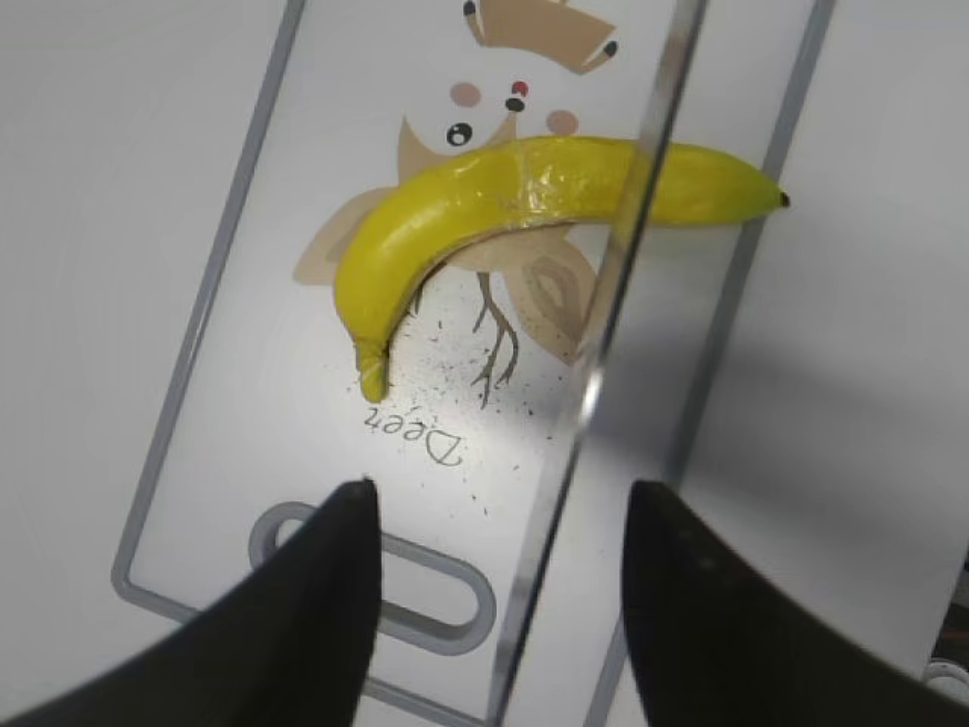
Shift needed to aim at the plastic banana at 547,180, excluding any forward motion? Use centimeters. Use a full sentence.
Relative to where the gripper currently aims, the plastic banana at 547,180 lies 1.9 cm right and 3.0 cm up.
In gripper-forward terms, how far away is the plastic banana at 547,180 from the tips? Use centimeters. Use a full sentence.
Along the gripper's pointing direction, the plastic banana at 547,180 lies ahead of the fingertips by 19.0 cm.
